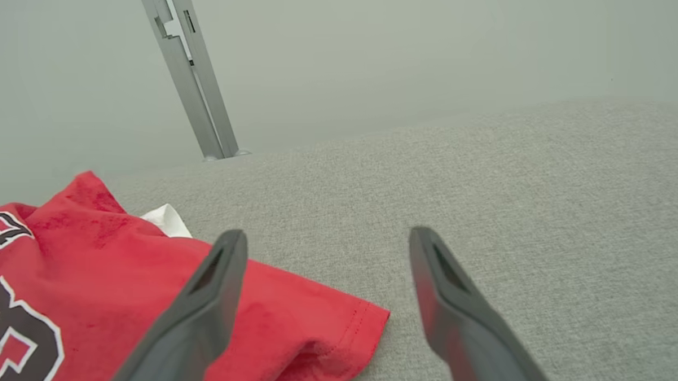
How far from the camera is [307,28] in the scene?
683mm

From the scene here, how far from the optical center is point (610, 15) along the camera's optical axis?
708 mm

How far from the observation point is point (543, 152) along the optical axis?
35.1 centimetres

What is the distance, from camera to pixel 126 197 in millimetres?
399

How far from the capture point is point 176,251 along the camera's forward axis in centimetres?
24.2

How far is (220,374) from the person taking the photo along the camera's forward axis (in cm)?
17.7

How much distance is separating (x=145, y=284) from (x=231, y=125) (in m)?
0.584

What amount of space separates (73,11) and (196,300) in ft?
2.512

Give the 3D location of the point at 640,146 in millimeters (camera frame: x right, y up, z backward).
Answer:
(247, 35, -342)

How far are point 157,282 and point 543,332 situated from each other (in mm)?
205

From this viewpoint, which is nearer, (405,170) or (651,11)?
(405,170)

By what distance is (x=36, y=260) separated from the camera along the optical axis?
20.9 centimetres

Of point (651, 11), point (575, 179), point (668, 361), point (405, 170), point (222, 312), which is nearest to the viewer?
point (222, 312)

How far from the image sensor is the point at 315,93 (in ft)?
2.425

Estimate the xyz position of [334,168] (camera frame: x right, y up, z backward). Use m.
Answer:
(-0.004, 0.021, -0.383)

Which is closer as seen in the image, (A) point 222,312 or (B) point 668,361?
(A) point 222,312

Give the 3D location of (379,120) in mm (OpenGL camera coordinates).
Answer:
(75, 132, -772)

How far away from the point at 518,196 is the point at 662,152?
13.5 cm

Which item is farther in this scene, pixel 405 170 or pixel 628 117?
pixel 628 117

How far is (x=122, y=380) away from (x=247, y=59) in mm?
702

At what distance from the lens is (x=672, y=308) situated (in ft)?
0.673

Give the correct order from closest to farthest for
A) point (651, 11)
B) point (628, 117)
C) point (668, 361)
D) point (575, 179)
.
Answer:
point (668, 361) → point (575, 179) → point (628, 117) → point (651, 11)

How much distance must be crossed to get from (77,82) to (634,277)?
825mm
